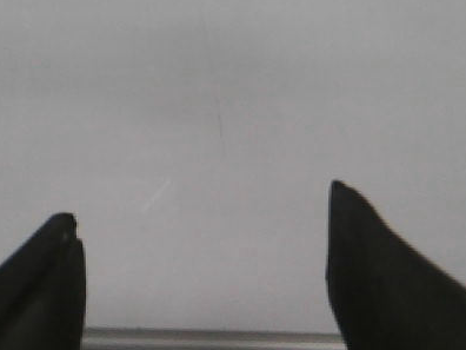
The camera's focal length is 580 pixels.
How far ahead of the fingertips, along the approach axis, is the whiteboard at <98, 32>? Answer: 0.210 metres
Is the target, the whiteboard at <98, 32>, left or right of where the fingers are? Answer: Left
